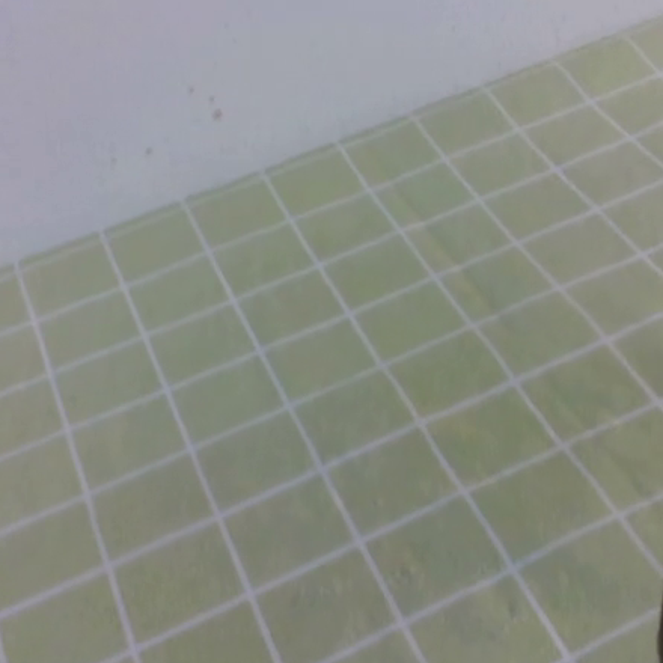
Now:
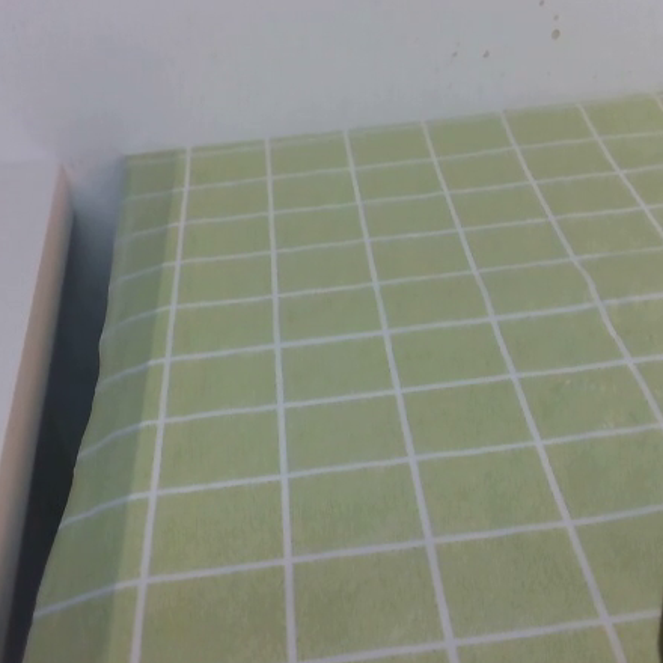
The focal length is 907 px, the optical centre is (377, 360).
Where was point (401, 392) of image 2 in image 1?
[137, 652]
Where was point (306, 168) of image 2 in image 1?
out of view
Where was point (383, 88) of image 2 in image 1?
[47, 210]
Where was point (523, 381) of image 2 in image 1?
[261, 600]
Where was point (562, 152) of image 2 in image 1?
[258, 248]
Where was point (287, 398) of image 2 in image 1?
out of view
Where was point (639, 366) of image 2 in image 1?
[370, 547]
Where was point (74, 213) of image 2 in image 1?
out of view
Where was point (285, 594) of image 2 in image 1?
out of view
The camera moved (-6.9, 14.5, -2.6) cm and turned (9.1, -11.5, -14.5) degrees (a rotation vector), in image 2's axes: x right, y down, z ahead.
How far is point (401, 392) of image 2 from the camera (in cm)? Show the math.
In image 1: (137, 652)
Lens distortion: small
Corrected for the turn = (137, 652) rotated by (-9.1, 11.5, 14.5) degrees = (230, 754)
Shift in y = 754 - 392 = 362 px
Pixels from centre = 754 - 360 = 394 px
Depth = (focal length × move down - pixels from centre × move ahead) / shift = (907 × 14.5 - 394 × (-2.6)) / 362 = (13151.5 - (-1024.4)) / 362 = 14175.9 / 362 = 39.2 cm
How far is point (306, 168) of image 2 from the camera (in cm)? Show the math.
In image 1: out of view, so can't triangulate
Depth by eye ≈ 56.9 cm
